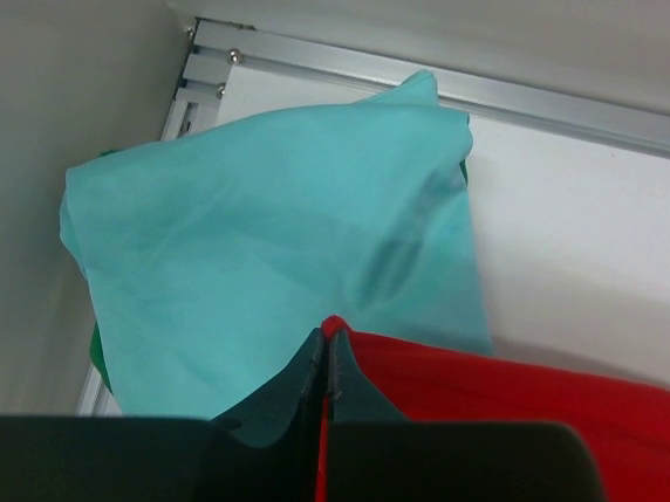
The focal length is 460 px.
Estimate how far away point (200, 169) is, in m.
0.24
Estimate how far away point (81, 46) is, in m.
0.27
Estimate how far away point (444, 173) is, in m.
0.24
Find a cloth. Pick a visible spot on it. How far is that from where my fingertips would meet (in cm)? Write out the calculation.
Where the fingertips would meet: pixel (327, 336), depth ~ 14.9 cm
Cloth: pixel (218, 240), depth ~ 25.2 cm
Forward = object depth - fingertip depth = 25.2 - 14.9 = 10.3 cm
Right of the fingertips ~ -6.4 cm
Down from the fingertips ~ -4.1 cm
Straight-line distance = sqrt(forward**2 + right**2 + down**2) = sqrt(10.3**2 + (-6.4)**2 + (-4.1)**2) = 12.8 cm
